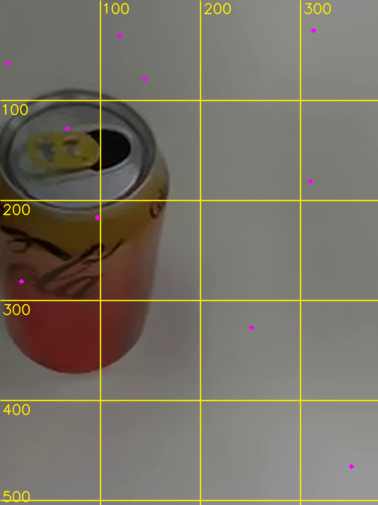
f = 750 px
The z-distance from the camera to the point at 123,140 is 9.9 inches.
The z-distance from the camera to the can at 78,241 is 9.5 inches.
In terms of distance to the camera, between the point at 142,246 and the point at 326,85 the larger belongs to the point at 326,85.
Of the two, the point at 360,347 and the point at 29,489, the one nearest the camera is the point at 29,489.
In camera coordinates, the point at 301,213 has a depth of 15.7 inches.
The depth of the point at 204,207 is 15.4 inches.
